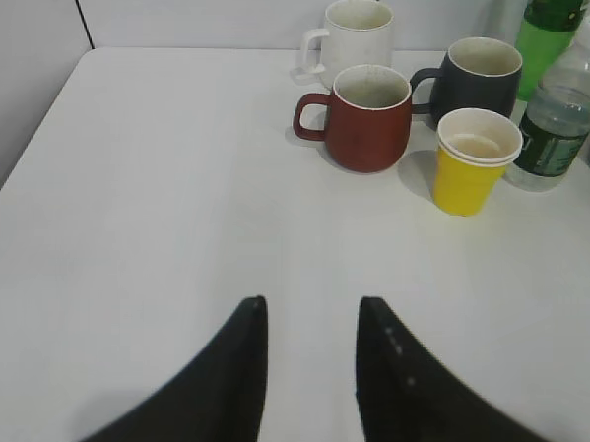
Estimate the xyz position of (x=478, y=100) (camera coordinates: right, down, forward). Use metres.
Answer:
(0.188, -0.123, 0.493)

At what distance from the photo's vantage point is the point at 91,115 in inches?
22.45

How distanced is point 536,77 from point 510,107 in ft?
0.295

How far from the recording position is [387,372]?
3.38 inches

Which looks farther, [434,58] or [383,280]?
[434,58]

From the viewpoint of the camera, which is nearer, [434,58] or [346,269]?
[346,269]

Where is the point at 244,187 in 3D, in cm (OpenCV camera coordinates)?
(-5.1, -3.4, 49.0)

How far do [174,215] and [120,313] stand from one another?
0.109m

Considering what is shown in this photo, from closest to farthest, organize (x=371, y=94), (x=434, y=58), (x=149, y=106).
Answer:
(x=371, y=94), (x=149, y=106), (x=434, y=58)

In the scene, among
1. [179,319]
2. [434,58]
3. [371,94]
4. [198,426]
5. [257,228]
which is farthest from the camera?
[434,58]

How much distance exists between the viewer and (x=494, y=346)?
374 mm

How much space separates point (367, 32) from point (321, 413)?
1.327 feet

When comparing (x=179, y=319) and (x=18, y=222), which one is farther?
(x=18, y=222)

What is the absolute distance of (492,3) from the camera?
0.623m

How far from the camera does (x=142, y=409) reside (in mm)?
74

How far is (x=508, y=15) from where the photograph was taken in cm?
63.3

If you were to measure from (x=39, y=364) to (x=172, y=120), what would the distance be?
0.302 meters

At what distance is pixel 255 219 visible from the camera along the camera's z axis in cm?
46.1

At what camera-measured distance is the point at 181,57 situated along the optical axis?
658 mm

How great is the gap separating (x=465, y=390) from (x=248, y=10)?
2.105 feet

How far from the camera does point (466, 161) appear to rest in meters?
0.408

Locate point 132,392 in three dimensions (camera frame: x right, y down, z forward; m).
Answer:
(-0.115, 0.121, 0.352)

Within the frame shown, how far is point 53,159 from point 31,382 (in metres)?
0.250
